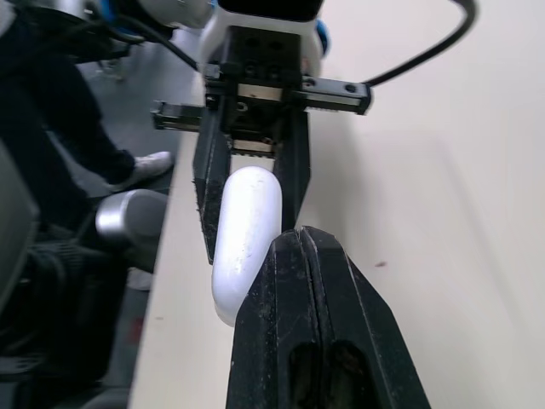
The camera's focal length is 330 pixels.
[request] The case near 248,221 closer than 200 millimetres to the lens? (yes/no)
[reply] yes
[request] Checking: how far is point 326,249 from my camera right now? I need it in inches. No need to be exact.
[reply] 3 inches
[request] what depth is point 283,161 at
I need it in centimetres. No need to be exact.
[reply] 14 centimetres
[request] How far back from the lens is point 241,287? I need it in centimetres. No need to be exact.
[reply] 9 centimetres
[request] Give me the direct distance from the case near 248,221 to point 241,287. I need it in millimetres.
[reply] 20 millimetres
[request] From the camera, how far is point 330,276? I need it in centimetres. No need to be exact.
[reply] 7 centimetres
